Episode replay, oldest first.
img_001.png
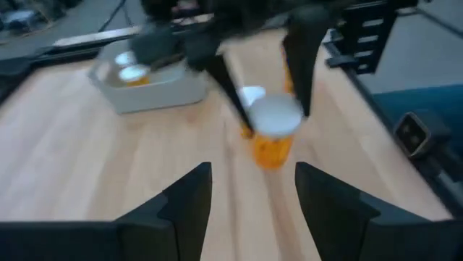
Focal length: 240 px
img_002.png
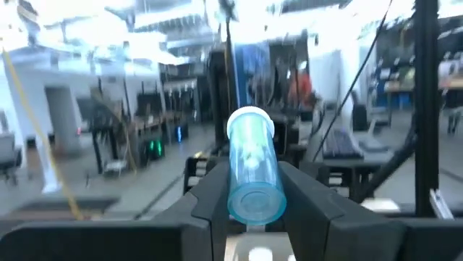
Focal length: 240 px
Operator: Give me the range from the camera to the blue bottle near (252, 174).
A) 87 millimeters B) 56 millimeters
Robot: A
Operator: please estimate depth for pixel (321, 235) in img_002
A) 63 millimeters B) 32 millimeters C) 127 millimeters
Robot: A
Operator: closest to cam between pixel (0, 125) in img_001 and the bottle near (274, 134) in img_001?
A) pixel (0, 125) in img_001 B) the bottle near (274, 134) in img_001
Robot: B
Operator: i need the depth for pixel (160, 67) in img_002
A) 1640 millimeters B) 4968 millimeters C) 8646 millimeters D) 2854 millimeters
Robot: B
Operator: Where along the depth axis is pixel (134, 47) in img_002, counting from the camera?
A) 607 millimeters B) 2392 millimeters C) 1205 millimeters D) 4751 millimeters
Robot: D
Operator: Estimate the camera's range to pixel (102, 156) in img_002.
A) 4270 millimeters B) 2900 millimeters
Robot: A
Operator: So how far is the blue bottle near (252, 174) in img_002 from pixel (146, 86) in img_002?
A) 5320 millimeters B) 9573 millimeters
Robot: A
